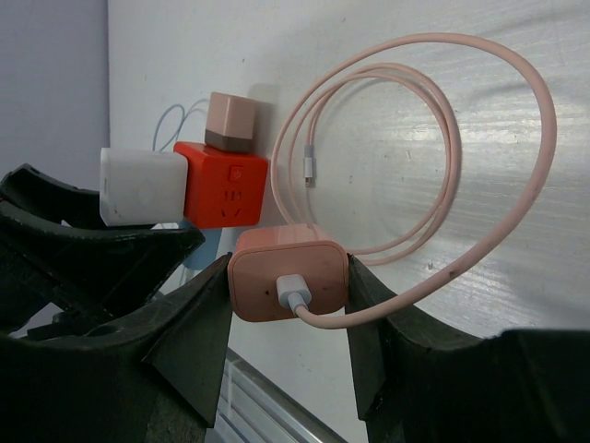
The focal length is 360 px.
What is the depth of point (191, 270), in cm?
43.5
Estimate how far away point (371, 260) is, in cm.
22.5
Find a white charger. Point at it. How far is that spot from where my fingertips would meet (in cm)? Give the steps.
Where the fingertips would meet: pixel (289, 264), depth: about 14.9 cm
White charger: pixel (142, 182), depth: about 25.4 cm
Ahead = object depth - fingertip depth = 25.4 - 14.9 = 10.5 cm
Right of the fingertips: about -10.7 cm
Down from the fingertips: about -4.5 cm
Straight-line distance = sqrt(ahead^2 + right^2 + down^2) = sqrt(10.5^2 + (-10.7)^2 + (-4.5)^2) = 15.7 cm
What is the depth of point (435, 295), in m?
0.193
